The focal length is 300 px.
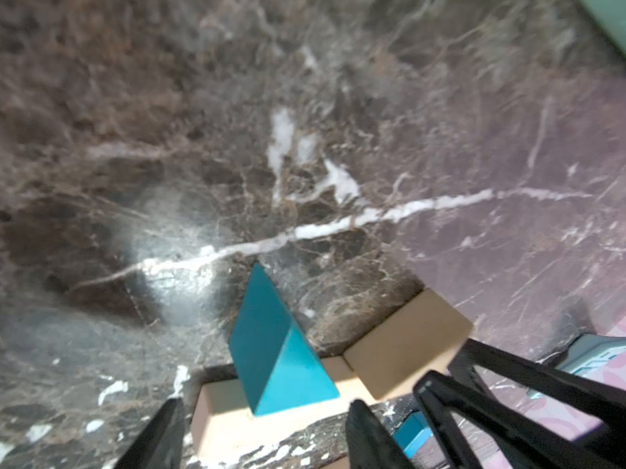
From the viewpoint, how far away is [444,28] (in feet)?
0.322

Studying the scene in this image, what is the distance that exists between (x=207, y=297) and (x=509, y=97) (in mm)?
133

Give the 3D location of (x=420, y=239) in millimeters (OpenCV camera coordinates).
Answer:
(48, 3, 148)

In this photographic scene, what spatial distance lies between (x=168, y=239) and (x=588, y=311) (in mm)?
471

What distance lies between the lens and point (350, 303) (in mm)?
146

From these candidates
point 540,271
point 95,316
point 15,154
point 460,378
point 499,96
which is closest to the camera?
point 15,154

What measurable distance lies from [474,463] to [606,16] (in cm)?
15.7

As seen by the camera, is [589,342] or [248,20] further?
[589,342]

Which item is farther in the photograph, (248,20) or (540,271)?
(540,271)

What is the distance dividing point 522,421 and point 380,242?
0.076 metres

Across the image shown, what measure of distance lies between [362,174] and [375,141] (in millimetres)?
11

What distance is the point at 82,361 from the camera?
0.281 feet

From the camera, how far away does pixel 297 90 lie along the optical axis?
8.3 cm

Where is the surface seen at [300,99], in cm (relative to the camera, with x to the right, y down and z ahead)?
(-0.4, -3.4, 8.4)

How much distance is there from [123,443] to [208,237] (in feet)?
0.323

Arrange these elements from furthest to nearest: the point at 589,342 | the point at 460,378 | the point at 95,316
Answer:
the point at 589,342 → the point at 460,378 → the point at 95,316

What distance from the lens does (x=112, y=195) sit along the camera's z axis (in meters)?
0.069

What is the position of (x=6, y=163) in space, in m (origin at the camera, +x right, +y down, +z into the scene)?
(-0.065, -0.014, 0.055)

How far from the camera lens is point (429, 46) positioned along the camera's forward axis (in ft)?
0.322

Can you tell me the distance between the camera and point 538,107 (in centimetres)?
14.2

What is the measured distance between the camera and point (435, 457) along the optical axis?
17.47 inches

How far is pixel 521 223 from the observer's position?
19.2cm

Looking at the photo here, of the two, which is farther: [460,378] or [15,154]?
[460,378]
